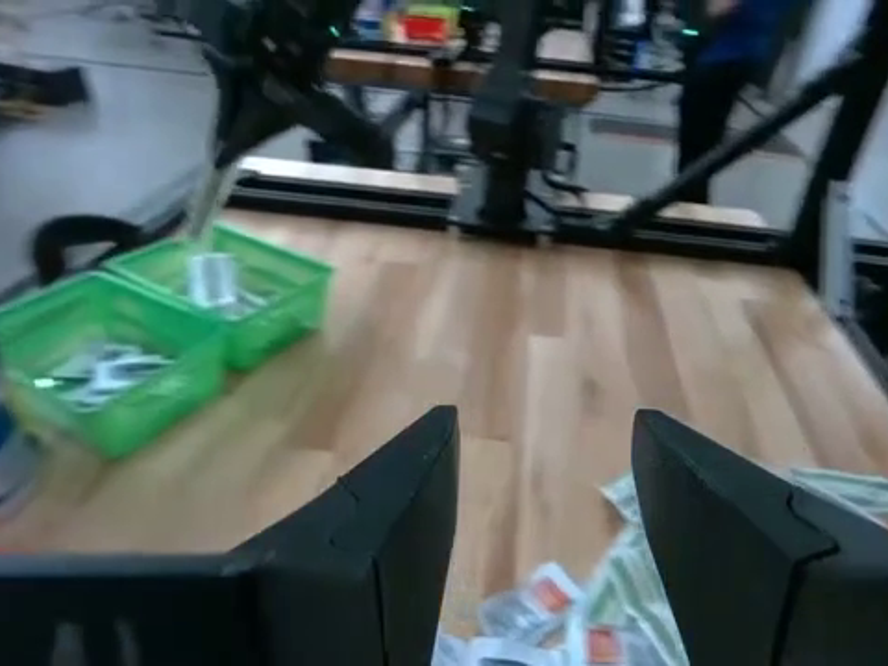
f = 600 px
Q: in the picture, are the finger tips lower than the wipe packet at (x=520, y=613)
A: No.
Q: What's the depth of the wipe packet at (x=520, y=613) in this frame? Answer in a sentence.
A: That's 32.7 cm.
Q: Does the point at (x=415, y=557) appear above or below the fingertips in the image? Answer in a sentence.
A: In the image, the point at (x=415, y=557) is below the fingertips.
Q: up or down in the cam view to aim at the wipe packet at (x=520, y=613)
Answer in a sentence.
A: Shift down, then it points at the wipe packet at (x=520, y=613).
